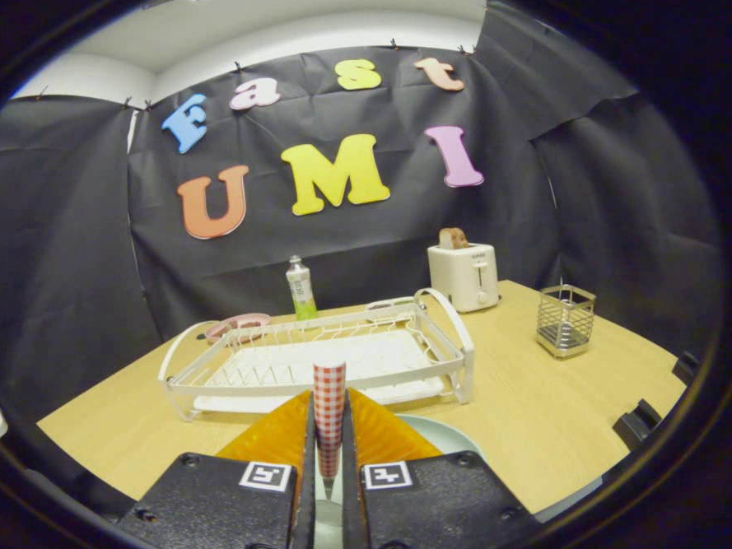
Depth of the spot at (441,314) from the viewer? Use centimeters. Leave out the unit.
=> 64.4
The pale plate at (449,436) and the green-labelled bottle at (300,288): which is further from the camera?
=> green-labelled bottle
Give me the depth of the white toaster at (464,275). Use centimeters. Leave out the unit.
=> 60.7
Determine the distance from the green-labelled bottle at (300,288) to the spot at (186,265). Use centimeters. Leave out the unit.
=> 57.5
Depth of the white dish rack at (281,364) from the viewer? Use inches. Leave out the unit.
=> 18.0
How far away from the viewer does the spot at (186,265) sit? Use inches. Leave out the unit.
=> 34.2
